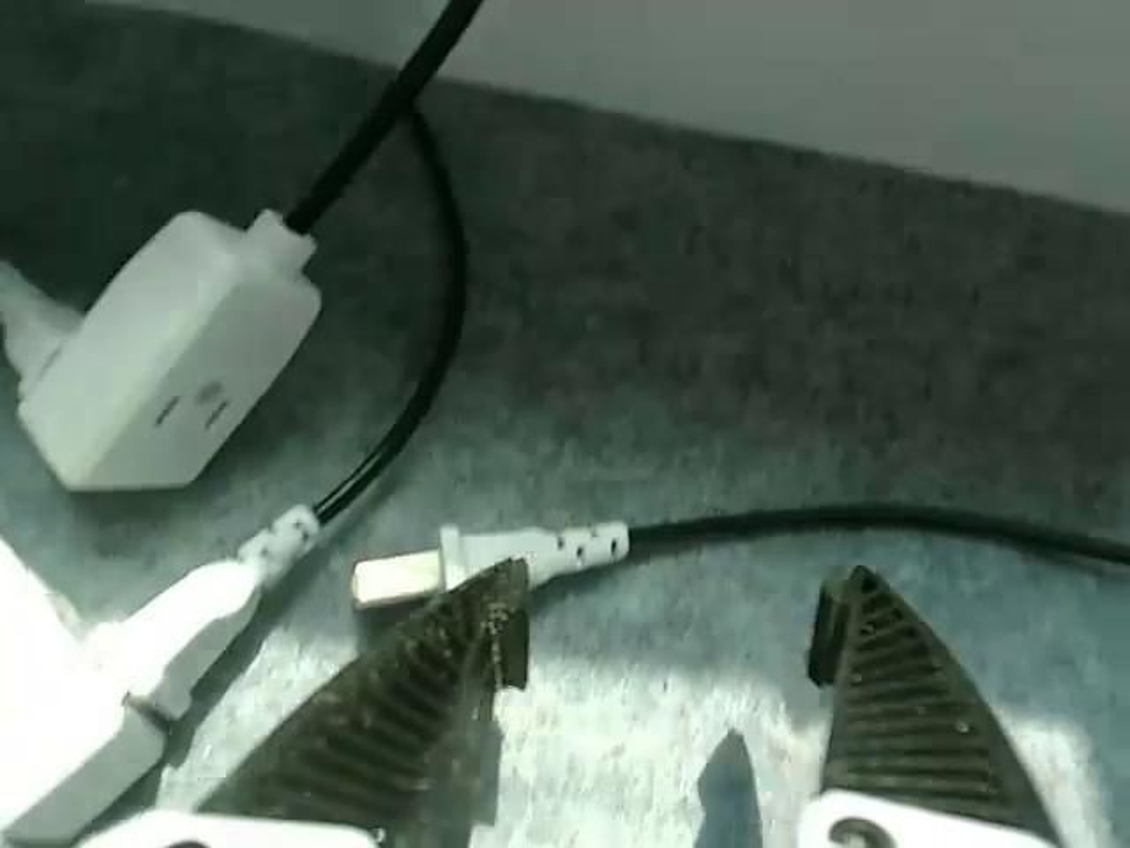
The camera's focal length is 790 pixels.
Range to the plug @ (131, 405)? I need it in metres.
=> 0.134 metres
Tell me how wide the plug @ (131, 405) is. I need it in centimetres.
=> 3.3 centimetres
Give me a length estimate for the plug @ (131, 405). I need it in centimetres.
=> 5.7 centimetres
